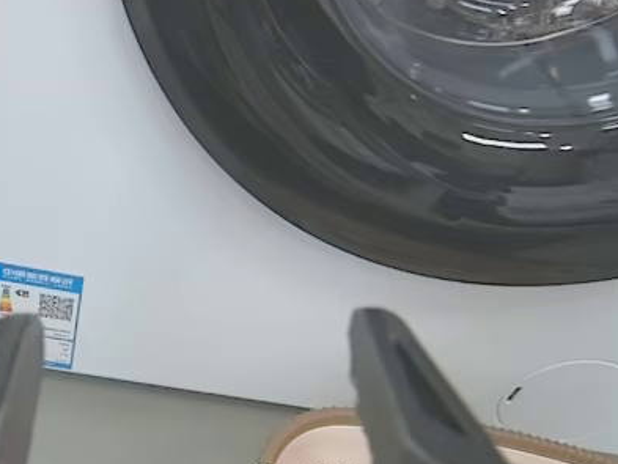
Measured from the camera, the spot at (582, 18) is fifty-two centimetres away.
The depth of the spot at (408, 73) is fifty-one centimetres.
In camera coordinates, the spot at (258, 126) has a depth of forty-nine centimetres.
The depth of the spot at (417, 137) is fifty-one centimetres.
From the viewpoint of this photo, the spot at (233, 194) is fifty-seven centimetres away.
